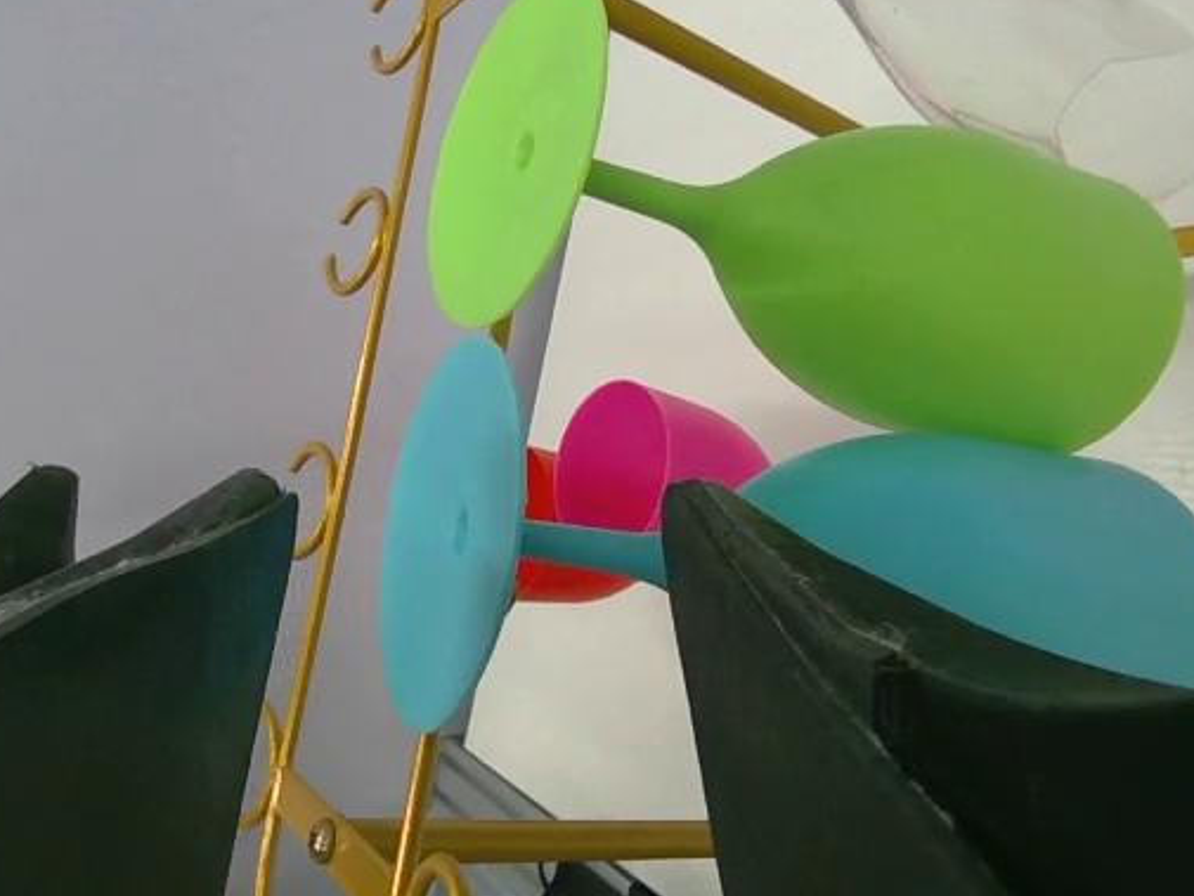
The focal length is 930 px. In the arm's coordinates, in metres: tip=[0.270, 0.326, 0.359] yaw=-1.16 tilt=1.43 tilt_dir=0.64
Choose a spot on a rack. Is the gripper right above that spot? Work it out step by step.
Rack: at (384, 864)
Going straight down, the gripper lands at: (512, 502)
Offset right in the picture ≈ -0.070 m
Offset up in the picture ≈ -0.057 m
Picture right, in the arm's axes = (cos(yaw), sin(yaw)) = (cos(-1.16), sin(-1.16)) = (0.399, -0.917)
Picture up, in the arm's axes = (-sin(yaw), cos(yaw)) = (0.917, 0.399)
Move = offset right * picture right + offset up * picture up = -0.070 * (0.399, -0.917) + (-0.057) * (0.917, 0.399) = (-0.080, 0.041) m
Goal = tip + move = (0.270, 0.326) + (-0.080, 0.041) = (0.190, 0.367) m
Length of the move = sqrt((-0.080)^2 + 0.041^2) = 0.090 m
Lined up (within 0.02 m)? 0.090 >= 0.02, so no
